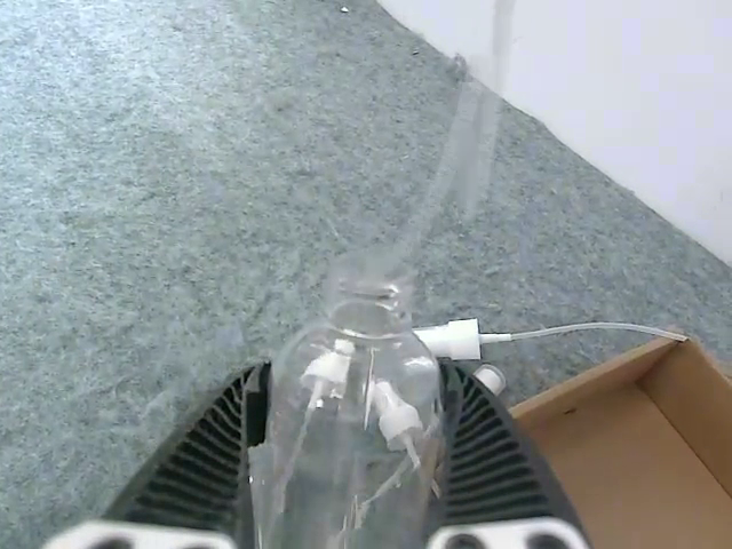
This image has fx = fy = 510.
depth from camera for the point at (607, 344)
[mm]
Maybe 317 millimetres.
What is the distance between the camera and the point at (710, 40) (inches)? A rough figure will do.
Estimated at 15 inches.
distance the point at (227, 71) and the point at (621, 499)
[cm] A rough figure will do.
It comes to 39 centimetres.
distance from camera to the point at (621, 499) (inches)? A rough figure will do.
It's about 10 inches away.
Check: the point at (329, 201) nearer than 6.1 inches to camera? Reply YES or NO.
NO.
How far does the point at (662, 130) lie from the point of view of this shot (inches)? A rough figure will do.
Its depth is about 16 inches.
